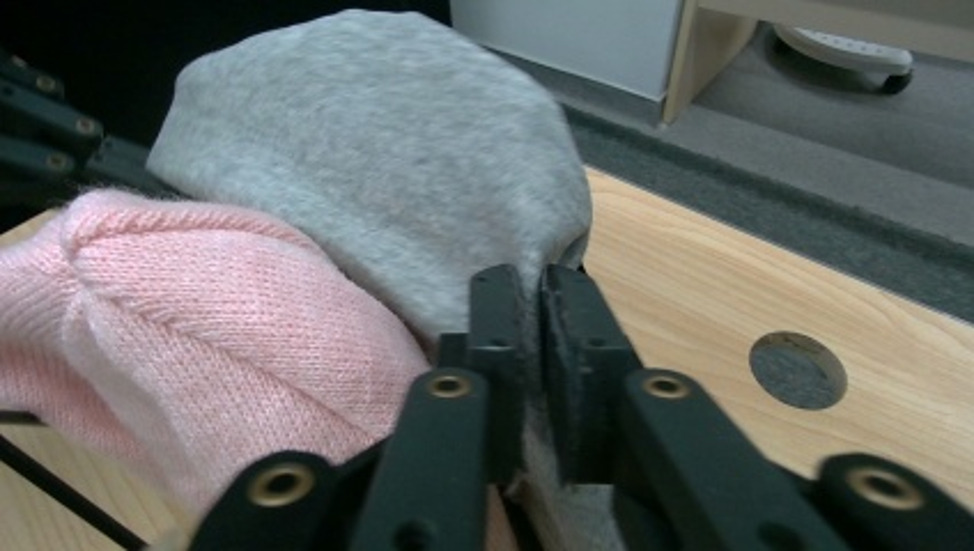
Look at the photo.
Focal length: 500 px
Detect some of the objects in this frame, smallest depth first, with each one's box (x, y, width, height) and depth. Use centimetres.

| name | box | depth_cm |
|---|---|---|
| pink knitted cloth | [0, 191, 427, 319] | 9.1 |
| white cabinet | [450, 0, 230, 101] | 132.2 |

